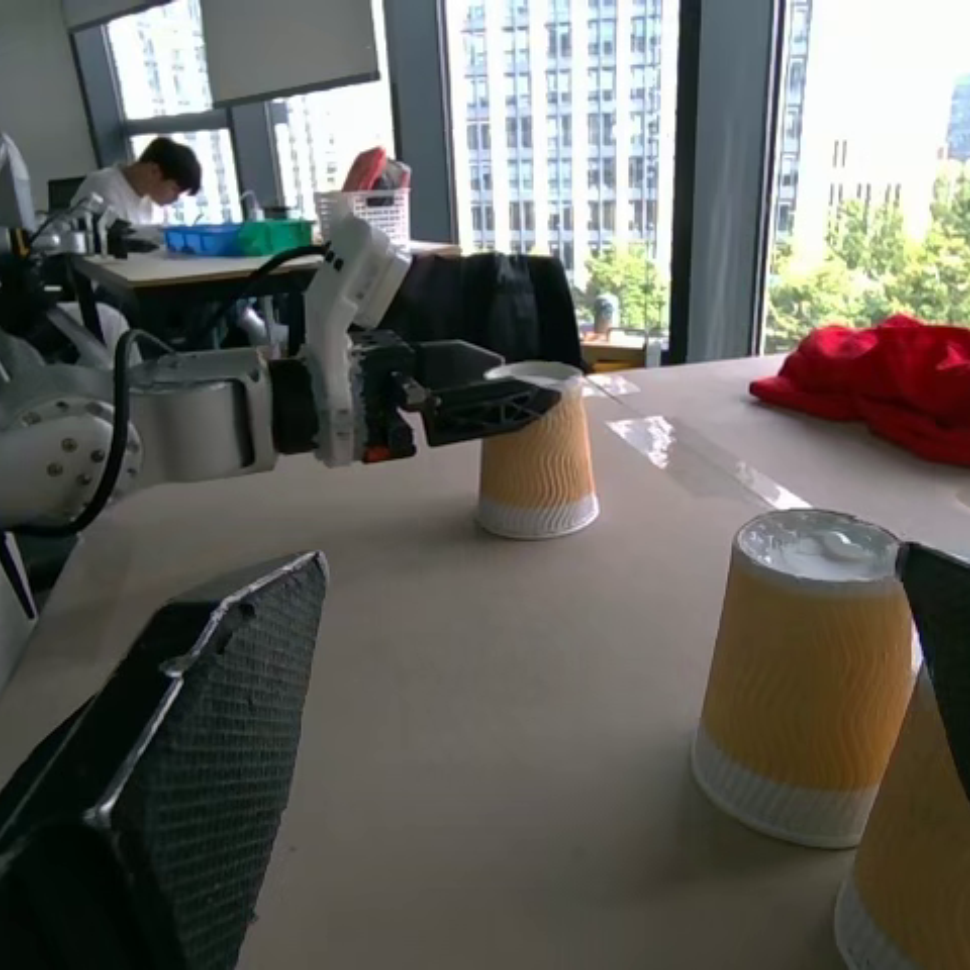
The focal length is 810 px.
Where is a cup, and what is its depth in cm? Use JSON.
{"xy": [811, 675], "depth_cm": 23.4}
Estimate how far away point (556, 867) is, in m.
0.24
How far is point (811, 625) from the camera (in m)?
0.23
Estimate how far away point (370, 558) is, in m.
0.42
